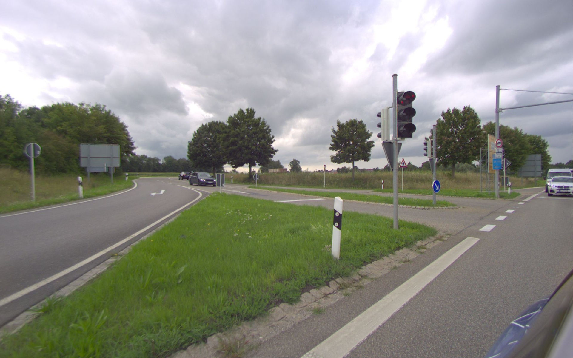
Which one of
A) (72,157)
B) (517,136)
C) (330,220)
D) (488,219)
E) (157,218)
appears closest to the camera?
(330,220)

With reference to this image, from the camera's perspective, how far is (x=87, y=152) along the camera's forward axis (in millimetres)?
29758

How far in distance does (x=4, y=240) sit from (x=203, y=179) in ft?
76.4

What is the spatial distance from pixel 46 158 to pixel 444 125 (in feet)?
158

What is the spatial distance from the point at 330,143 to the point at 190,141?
32.8 meters

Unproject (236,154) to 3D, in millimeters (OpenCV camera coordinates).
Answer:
(-6677, -2983, 42511)

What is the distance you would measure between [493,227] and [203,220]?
8.10m

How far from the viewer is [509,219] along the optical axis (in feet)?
32.2

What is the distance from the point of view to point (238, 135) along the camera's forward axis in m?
43.4

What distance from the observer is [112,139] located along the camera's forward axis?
5211cm

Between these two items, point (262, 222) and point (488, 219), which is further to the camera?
point (488, 219)

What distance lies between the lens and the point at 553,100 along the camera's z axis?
18.6m

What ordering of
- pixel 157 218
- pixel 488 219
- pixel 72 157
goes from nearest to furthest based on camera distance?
1. pixel 157 218
2. pixel 488 219
3. pixel 72 157

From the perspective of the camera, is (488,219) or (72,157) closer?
(488,219)

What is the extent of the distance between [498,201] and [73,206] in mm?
21325

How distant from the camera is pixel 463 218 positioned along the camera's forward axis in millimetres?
10018

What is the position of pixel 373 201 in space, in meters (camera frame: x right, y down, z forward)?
(4.67, 1.27, 15.21)

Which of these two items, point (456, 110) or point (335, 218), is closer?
point (335, 218)

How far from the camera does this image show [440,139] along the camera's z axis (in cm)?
4324

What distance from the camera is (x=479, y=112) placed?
4211 cm

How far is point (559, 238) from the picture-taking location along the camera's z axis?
711cm

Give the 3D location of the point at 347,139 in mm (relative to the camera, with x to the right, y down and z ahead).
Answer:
(8310, -4535, 38187)

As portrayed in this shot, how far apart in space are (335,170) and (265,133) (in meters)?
11.8
